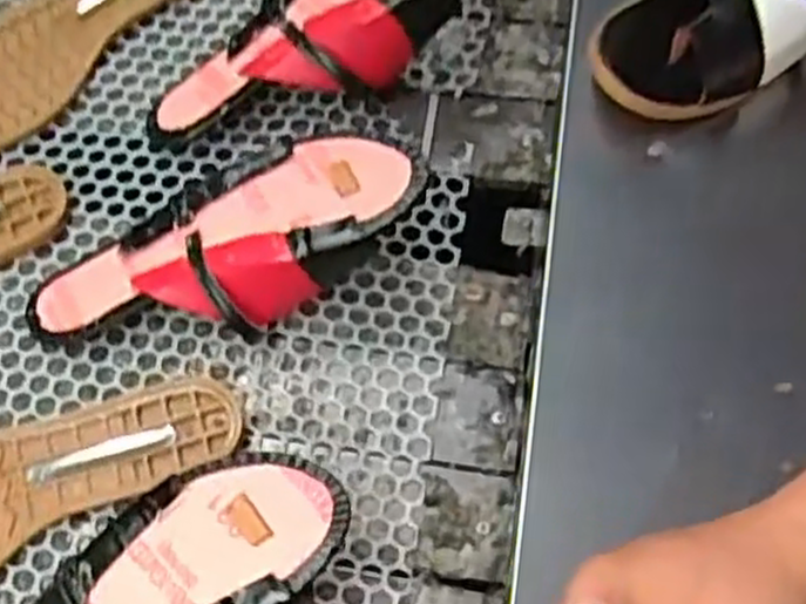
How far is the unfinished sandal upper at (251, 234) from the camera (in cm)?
55.1
